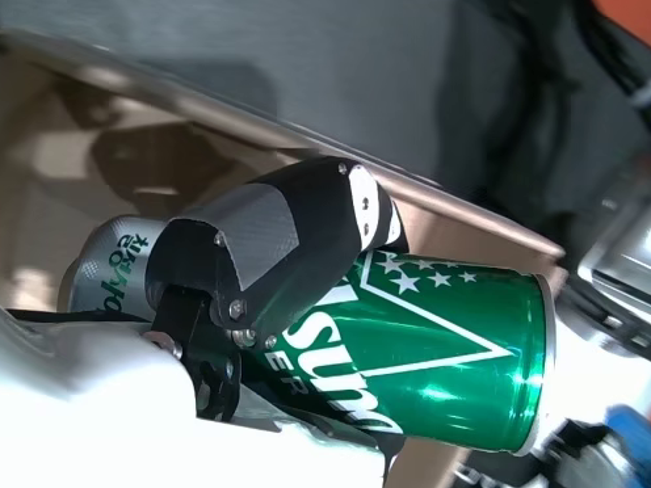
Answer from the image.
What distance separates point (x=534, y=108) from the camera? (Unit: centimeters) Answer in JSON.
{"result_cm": 27.6}
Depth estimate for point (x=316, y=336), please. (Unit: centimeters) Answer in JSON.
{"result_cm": 11.7}
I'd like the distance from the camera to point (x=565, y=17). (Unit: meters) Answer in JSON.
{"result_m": 0.262}
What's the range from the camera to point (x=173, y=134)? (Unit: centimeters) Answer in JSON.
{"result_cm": 21.5}
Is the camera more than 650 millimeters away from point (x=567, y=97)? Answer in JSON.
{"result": false}
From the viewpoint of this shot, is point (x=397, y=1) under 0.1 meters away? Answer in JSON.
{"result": false}
